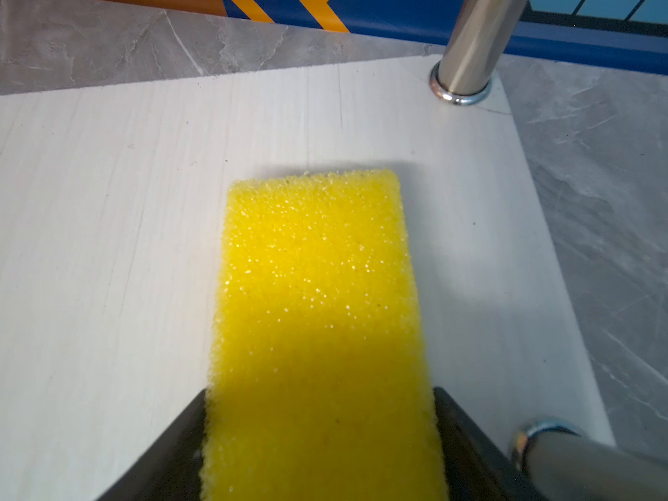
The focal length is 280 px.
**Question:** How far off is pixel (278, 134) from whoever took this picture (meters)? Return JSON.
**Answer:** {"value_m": 0.141}

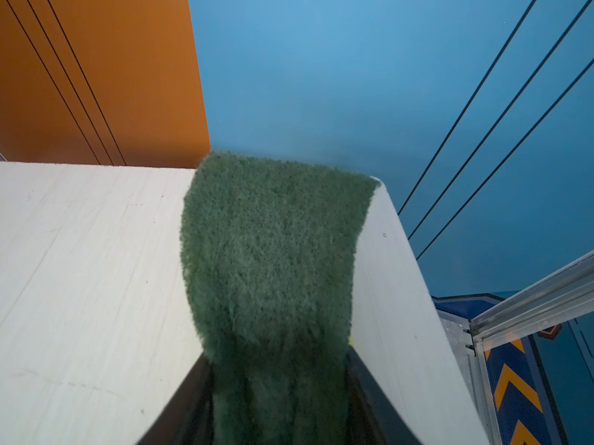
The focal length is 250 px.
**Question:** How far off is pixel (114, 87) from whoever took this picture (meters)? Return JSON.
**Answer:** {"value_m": 0.366}

